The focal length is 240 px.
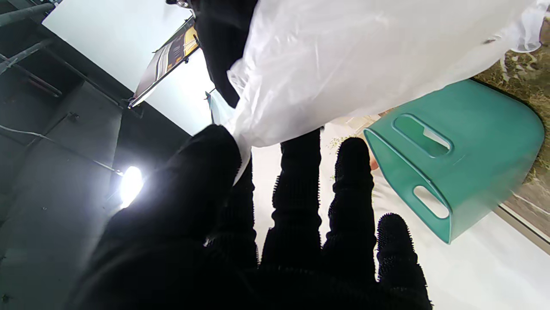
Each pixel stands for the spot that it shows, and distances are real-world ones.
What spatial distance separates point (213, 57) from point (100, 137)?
313.2cm

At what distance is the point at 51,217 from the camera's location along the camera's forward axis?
1930 millimetres

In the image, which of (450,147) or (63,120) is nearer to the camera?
(450,147)

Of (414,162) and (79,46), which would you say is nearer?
(414,162)

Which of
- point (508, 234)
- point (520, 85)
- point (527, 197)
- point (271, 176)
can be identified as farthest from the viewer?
point (271, 176)

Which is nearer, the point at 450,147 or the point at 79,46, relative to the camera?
the point at 450,147

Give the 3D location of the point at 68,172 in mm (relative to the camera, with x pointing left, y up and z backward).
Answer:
(2002, -133, -2208)

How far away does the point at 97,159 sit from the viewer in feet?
8.098

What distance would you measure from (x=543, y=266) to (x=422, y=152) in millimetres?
428

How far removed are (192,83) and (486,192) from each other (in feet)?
9.625

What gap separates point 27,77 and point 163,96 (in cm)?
150.1

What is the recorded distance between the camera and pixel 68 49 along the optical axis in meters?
3.100

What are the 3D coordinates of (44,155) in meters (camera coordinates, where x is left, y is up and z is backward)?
(2.212, 0.034, -2.181)

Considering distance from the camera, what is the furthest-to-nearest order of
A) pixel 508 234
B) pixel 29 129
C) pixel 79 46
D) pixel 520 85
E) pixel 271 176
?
pixel 79 46, pixel 29 129, pixel 271 176, pixel 508 234, pixel 520 85

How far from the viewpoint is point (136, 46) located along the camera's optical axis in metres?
3.026

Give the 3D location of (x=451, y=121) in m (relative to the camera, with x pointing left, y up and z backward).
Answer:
(-0.208, 0.045, -0.280)

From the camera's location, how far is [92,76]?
3110mm

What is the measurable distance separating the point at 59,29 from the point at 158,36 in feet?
4.577

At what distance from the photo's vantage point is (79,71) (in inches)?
119.99

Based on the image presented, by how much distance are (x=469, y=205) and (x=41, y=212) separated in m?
2.757

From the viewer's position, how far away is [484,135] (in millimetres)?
258

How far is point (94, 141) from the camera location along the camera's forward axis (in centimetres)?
257.1

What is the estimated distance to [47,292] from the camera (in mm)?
1646
